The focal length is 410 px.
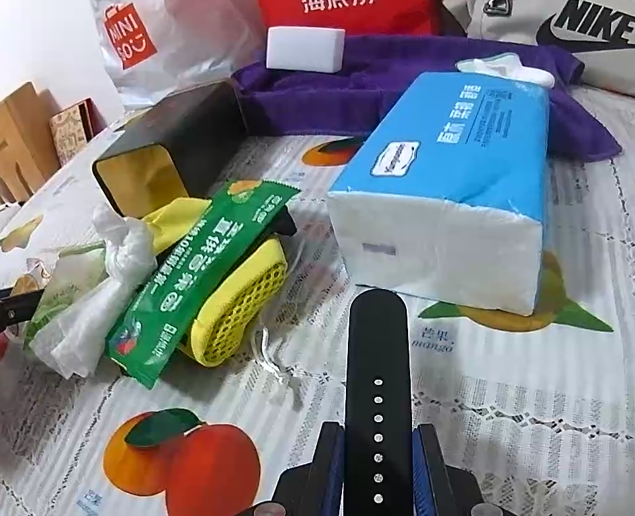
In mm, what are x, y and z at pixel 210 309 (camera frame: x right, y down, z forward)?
(-47, 21, 172)

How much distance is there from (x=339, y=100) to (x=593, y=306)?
239 millimetres

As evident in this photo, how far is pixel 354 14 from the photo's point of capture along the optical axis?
1.520 ft

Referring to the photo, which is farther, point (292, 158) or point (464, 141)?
point (292, 158)

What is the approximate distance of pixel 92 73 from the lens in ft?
2.556

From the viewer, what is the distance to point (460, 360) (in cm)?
15.3

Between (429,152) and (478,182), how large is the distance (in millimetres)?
29

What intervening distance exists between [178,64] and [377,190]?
0.487 meters

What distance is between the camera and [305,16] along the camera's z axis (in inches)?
19.19

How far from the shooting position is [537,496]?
0.105m

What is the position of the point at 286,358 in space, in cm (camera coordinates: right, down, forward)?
(-1.4, 4.4, 17.5)

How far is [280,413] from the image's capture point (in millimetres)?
156

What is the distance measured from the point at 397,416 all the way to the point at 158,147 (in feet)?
0.764

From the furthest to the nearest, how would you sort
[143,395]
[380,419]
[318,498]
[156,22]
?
[156,22], [143,395], [380,419], [318,498]

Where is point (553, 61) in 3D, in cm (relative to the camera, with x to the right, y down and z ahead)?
(22.1, -21.0, 32.6)

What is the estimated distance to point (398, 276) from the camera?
182mm

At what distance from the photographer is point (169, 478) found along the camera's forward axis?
5.68 inches

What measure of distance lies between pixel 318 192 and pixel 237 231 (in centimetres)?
8.6

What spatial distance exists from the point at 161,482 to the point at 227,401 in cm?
4.7

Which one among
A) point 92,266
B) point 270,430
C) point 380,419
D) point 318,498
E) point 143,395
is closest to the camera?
point 318,498

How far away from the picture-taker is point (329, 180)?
0.920ft

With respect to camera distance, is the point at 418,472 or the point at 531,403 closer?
the point at 418,472
